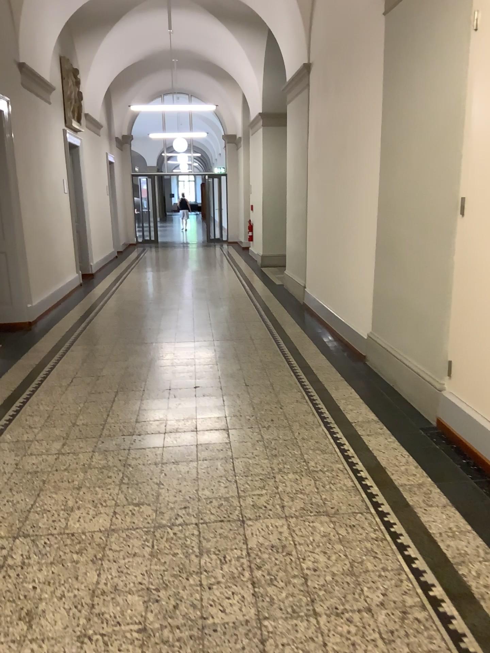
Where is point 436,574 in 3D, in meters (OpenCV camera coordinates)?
(0.75, 0.98, 2.12)

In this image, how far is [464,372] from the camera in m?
3.21

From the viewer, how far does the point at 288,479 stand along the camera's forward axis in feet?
9.33

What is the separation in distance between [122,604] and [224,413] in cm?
181

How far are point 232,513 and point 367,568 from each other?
0.68 meters

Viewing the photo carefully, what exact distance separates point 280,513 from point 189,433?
102cm

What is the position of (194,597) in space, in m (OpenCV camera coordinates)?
(-0.19, 1.02, 2.02)

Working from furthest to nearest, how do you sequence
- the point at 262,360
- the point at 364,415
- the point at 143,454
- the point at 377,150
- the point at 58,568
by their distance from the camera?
the point at 262,360, the point at 377,150, the point at 364,415, the point at 143,454, the point at 58,568

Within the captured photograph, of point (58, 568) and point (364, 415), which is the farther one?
point (364, 415)

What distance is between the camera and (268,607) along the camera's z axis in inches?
77.3

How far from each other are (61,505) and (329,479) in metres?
1.35

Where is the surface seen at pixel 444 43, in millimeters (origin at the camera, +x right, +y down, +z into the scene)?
(1175, -1670, 3217)

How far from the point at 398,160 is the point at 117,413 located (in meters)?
2.74

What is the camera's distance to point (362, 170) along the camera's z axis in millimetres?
4734

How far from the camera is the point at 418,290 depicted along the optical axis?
374 cm

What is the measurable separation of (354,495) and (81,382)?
2526 mm

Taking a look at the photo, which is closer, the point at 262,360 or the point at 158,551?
the point at 158,551

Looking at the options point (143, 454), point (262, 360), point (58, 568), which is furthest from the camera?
point (262, 360)

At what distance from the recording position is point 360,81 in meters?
4.62

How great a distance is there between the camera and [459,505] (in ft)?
8.46

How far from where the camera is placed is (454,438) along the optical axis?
3.25 meters

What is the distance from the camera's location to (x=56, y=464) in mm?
3029

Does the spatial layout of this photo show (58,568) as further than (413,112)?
No
